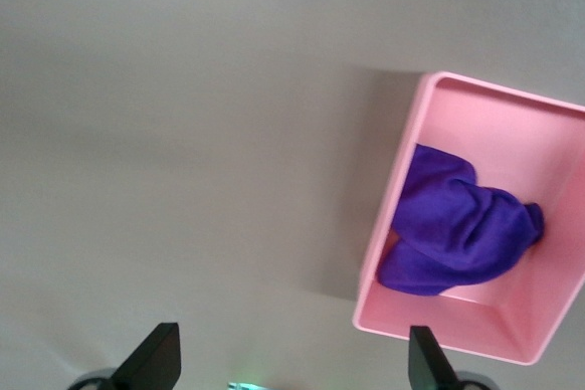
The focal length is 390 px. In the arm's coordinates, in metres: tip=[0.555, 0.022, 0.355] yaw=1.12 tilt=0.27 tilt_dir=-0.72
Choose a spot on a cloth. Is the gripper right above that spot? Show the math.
Cloth: pixel (465, 232)
Going straight down, the gripper lands at: (333, 134)
Offset right in the picture ≈ 0.172 m
Offset up in the picture ≈ -0.117 m
Picture right, in the arm's axes = (cos(yaw), sin(yaw)) = (cos(1.12), sin(1.12)) = (0.436, 0.900)
Picture up, in the arm's axes = (-sin(yaw), cos(yaw)) = (-0.900, 0.436)
Move = offset right × picture right + offset up × picture up = 0.172 × (0.436, 0.900) + (-0.117) × (-0.900, 0.436) = (0.180, 0.104) m
Target = tip + move = (0.555, 0.022) + (0.180, 0.104) = (0.735, 0.126) m
Distance to move = √(0.180² + 0.104²) = 0.208 m
Lined up (within 0.02 m)? 0.208 ≥ 0.02, so no
